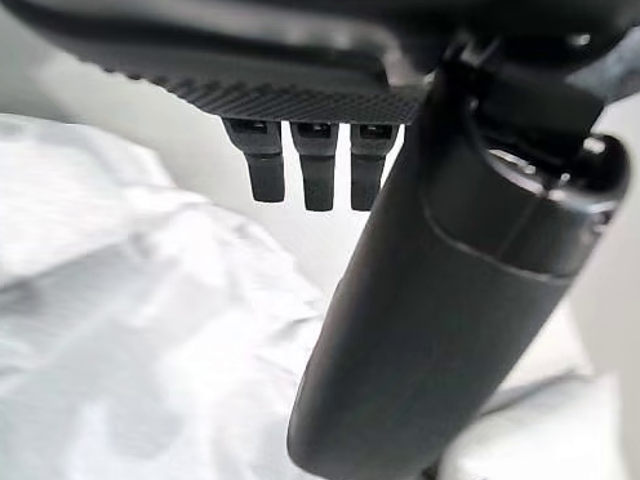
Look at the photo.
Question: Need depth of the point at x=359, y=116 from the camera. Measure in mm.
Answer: Somewhere near 78 mm.

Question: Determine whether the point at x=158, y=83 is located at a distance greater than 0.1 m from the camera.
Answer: Nope

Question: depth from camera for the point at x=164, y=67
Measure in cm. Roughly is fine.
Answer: Close to 6 cm.

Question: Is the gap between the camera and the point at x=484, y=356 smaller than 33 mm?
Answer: Nope

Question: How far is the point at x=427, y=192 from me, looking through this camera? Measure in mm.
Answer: It's about 59 mm away.

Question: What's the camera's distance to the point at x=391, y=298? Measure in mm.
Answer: The point at x=391, y=298 sits about 69 mm away.

